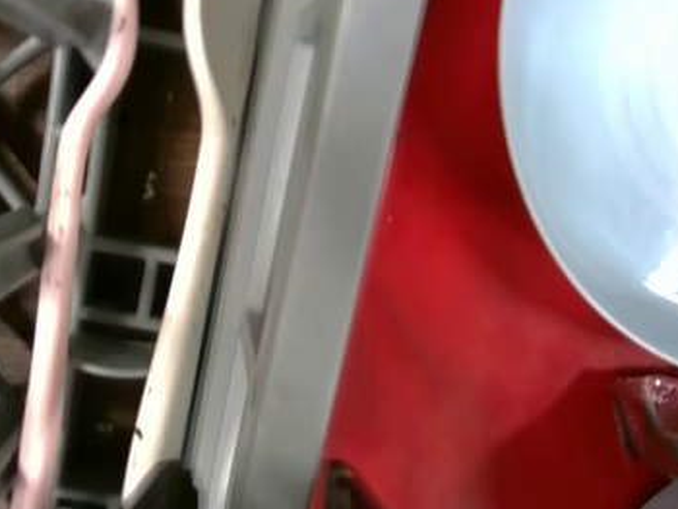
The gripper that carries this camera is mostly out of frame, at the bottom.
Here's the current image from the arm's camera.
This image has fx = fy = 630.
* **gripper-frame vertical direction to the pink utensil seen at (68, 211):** Up
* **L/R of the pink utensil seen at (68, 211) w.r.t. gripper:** Left
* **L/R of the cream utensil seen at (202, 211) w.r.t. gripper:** Left
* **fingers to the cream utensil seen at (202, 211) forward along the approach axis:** 5.9 cm
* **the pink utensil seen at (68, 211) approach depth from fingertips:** 5.6 cm
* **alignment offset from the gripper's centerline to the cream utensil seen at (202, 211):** Left: 1.2 cm; up: 2.3 cm
